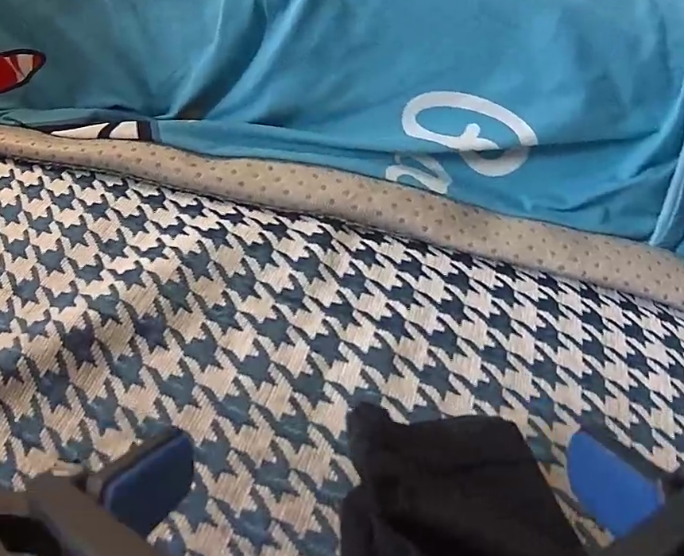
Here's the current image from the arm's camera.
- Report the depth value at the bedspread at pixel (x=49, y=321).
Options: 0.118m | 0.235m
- 0.235m
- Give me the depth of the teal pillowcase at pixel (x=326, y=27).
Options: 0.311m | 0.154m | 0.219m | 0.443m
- 0.311m
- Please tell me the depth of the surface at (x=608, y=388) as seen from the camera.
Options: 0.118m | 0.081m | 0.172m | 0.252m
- 0.252m
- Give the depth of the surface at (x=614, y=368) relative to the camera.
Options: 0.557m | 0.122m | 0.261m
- 0.261m
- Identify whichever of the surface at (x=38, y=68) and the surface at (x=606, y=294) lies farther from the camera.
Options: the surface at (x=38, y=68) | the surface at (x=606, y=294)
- the surface at (x=38, y=68)
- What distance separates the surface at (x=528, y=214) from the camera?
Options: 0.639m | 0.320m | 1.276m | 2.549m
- 0.320m
